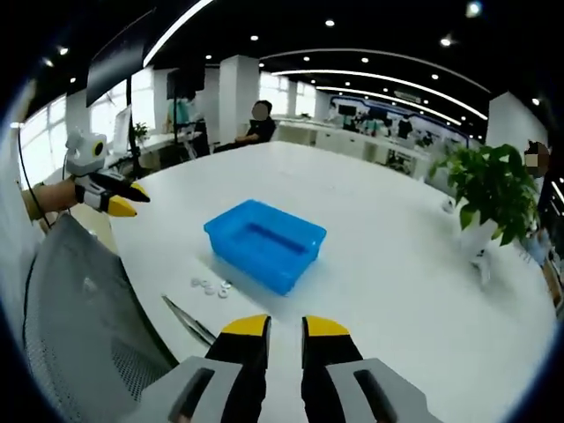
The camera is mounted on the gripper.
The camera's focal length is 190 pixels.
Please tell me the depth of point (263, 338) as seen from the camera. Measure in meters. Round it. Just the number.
0.08
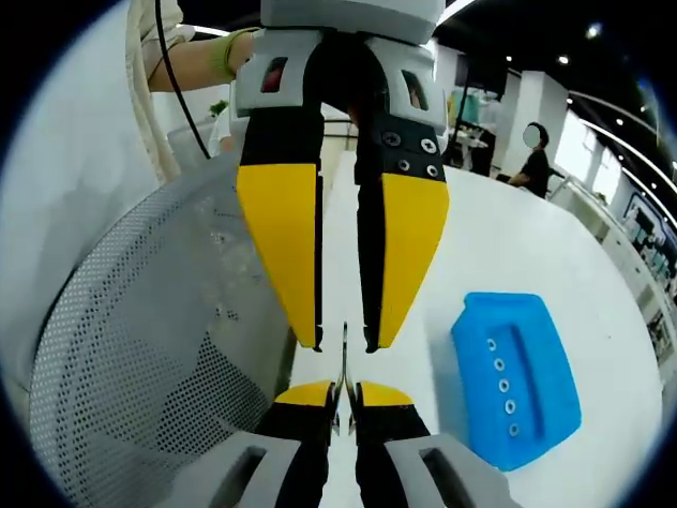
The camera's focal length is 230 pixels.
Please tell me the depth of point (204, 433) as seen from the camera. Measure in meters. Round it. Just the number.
0.12
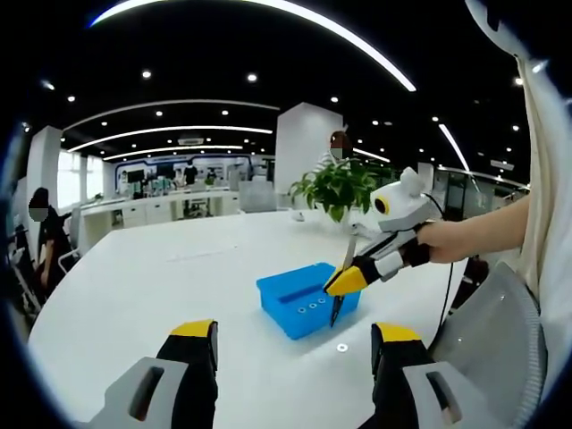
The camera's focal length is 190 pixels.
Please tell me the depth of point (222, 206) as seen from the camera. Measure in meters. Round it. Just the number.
2.65
